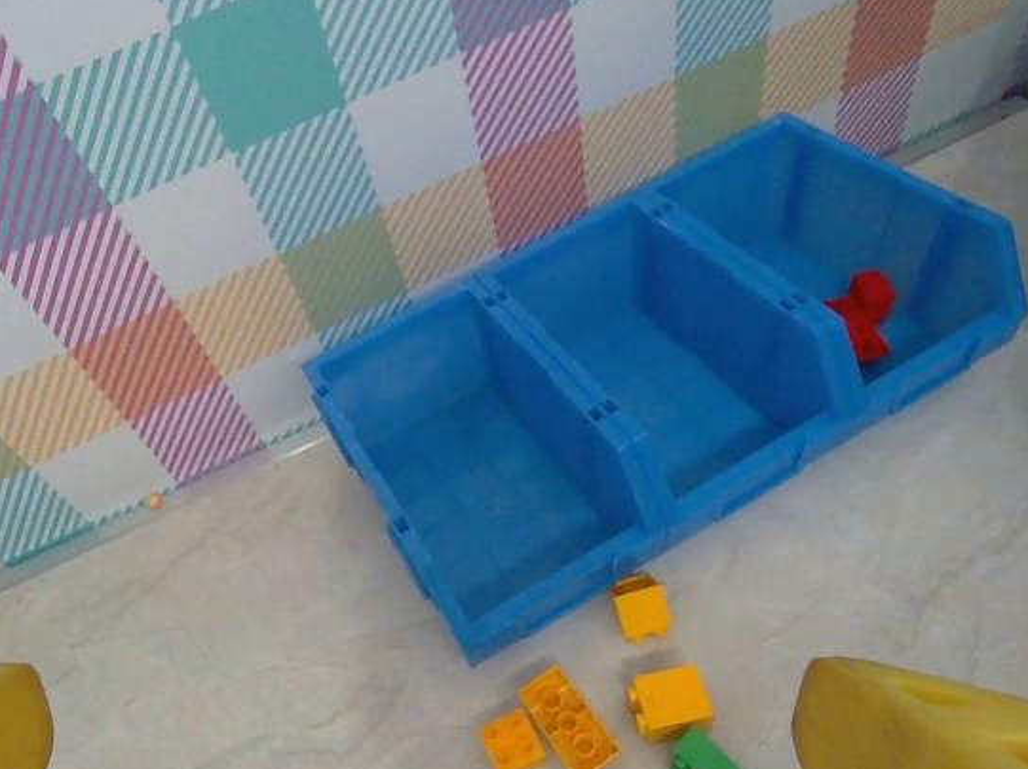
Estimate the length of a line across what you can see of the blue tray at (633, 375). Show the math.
True size ≈ 24.6 cm
Opposite edges: (600, 208), (762, 490)
Apparent size = sqrt((762 - 600)^2 + (490 - 208)^2) = 325 px
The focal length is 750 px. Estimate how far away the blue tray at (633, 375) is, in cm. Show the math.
Distance from the camera = focal length * true size / apparent size = 750 * 24.6 / 325 = 56.8 cm
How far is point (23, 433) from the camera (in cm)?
59.9
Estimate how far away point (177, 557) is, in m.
0.627
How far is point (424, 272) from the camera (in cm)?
63.9
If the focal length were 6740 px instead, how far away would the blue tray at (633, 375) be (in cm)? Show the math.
Distance from the camera = focal length * true size / apparent size = 6740 * 24.6 / 325 = 510.2 cm
